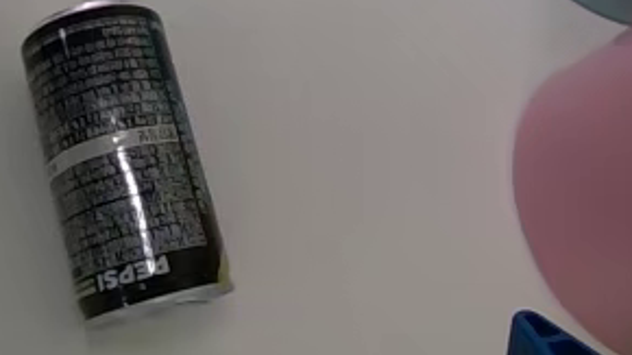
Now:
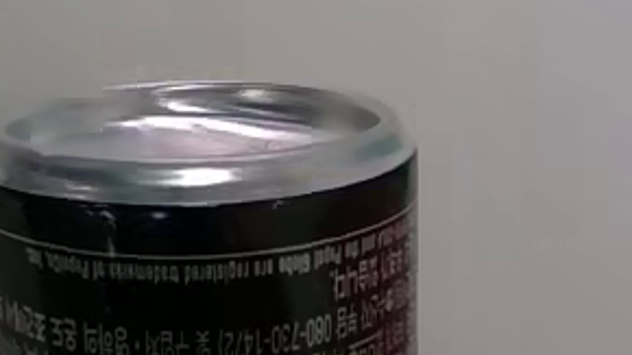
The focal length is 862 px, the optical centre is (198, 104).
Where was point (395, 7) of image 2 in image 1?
out of view
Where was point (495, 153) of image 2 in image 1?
[327, 9]
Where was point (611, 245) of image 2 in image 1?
[406, 52]
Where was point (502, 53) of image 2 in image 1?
out of view
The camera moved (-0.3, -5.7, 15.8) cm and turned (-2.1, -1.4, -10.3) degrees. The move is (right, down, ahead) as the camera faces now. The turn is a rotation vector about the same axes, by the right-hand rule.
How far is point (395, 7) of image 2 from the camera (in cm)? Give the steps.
In image 1: out of view, so can't triangulate
Depth ≈ 22.3 cm
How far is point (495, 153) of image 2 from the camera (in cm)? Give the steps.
In image 1: (327, 9)
Lens distortion: small
With the camera's turn undone = (327, 9) rotated by (2.1, 1.4, 10.3) degrees = (367, 3)
Shift in y = 3 − 153 = -150 px
Pixels from centre = 3 − 104 = -101 px
Depth = (focal length × move down − pixels from centre × move ahead) / shift = (862 × (-5.7) − (-101) × 15.8) / (-150) = (-4913.4 − (-1595.8)) / (-150) = -3317.6 / (-150) = 22.1 cm
